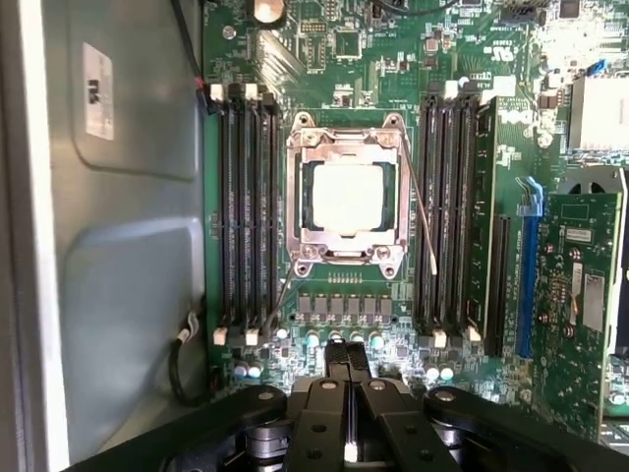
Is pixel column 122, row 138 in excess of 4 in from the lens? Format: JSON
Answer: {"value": true}
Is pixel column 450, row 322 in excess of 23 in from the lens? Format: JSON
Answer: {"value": false}
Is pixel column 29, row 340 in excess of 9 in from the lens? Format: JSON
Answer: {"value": false}
